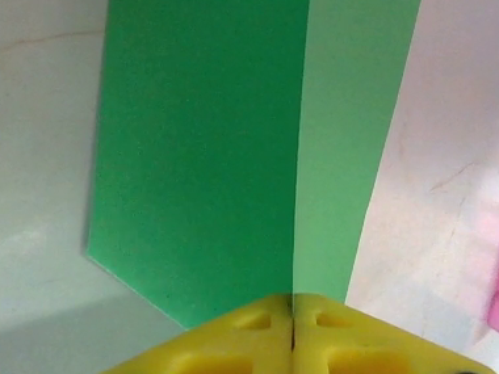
Prompt: I need to center on the green sheet at pixel (227, 58). Shift left or right?
(A) left
(B) right
Response: A

Prompt: Relative to the claw's center line in the wrist camera, how far up or down is the green sheet at pixel (227, 58)?
(A) 4.6 cm up
(B) 4.6 cm down
Response: A

